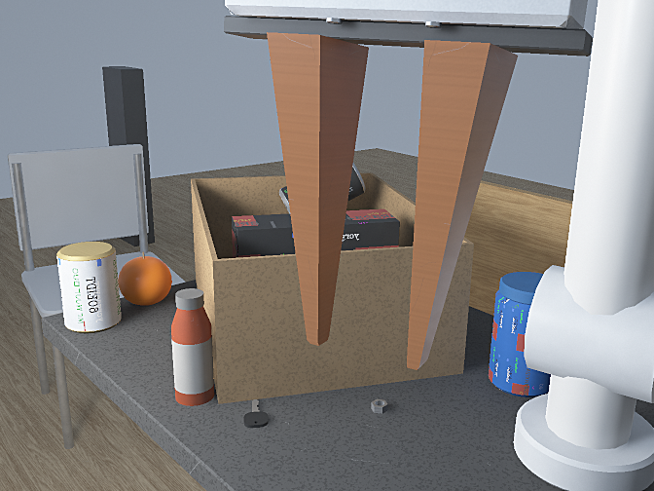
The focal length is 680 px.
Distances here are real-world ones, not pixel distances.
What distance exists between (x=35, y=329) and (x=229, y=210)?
5.089 feet

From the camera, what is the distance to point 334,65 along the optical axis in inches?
8.99

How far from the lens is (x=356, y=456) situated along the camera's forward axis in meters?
0.68

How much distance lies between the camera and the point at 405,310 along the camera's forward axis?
2.612 ft

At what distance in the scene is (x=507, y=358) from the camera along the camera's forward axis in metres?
0.78

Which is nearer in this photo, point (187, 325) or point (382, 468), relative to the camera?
point (382, 468)

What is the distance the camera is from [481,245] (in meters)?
1.41

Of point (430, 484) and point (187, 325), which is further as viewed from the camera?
point (187, 325)

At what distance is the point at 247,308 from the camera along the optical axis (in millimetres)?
748

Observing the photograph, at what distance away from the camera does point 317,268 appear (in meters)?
0.24

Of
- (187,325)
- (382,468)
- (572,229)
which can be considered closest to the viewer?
(572,229)

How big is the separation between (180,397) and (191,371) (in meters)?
0.04

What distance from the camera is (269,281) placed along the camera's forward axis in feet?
2.44

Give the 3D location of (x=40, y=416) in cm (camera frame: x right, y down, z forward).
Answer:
(-95.1, 56.7, 232.1)

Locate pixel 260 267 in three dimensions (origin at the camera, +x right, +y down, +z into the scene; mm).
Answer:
(-71, 24, 737)

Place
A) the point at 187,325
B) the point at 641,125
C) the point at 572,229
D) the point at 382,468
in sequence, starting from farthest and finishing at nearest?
the point at 187,325 → the point at 382,468 → the point at 572,229 → the point at 641,125

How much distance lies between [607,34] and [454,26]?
395 mm

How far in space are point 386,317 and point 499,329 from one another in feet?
0.43

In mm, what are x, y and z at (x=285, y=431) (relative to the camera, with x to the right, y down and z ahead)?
(-44, 196, 724)

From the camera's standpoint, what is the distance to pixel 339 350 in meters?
0.79

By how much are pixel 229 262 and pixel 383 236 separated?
266 mm

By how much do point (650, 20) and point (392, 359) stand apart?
1.518 ft

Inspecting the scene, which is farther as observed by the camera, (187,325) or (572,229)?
(187,325)
